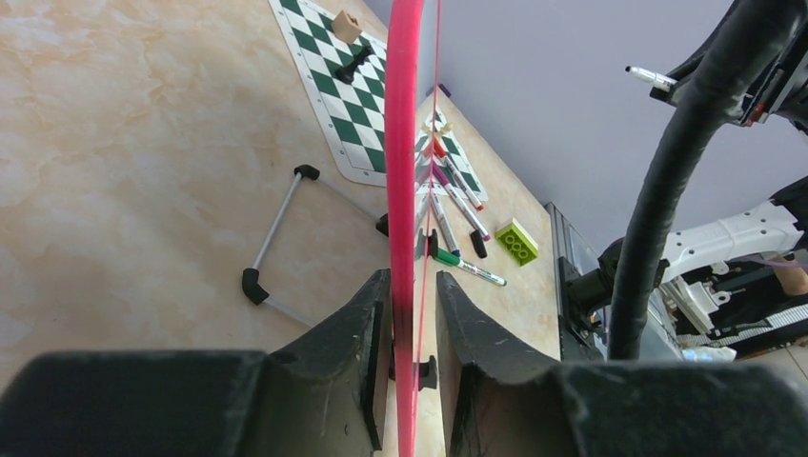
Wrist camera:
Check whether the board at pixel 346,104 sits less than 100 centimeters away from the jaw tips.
Yes
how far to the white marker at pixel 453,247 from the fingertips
36.1 centimeters
